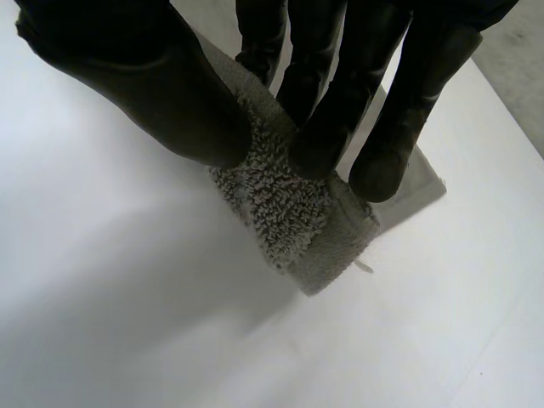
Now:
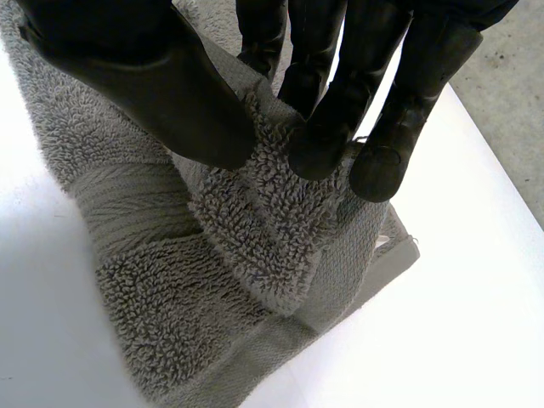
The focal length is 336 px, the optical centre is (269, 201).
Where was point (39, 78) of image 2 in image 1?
hidden
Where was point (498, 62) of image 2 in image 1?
[517, 40]
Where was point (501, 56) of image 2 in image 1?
[520, 35]
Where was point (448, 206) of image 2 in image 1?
[468, 168]
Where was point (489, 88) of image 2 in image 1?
[509, 65]
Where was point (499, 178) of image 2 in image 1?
[518, 143]
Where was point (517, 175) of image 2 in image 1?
[537, 139]
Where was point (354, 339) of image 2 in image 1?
[401, 250]
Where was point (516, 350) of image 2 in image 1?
[520, 269]
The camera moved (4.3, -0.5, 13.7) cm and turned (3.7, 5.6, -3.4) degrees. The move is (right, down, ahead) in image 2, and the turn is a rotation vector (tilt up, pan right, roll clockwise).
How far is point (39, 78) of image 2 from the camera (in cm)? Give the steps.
Match in image 1: hidden, so can't triangulate
Estimated depth ≈ 14.5 cm
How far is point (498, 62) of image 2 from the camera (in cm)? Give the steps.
Match in image 1: (517, 40)
Lens distortion: small
Without the rotation = (517, 40) rotated by (-3.7, -5.6, 3.4) degrees = (472, 88)
Shift in x = 472 − 498 = -26 px
Pixels from centre = 472 − 269 = 203 px
Depth = (focal length × move right − pixels from centre × move ahead) / shift = (336 × 4.3 − 203 × 13.7) / (-26) = (1444.8 − 2781.1) / (-26) = -1336.3 / (-26) = 51.4 cm
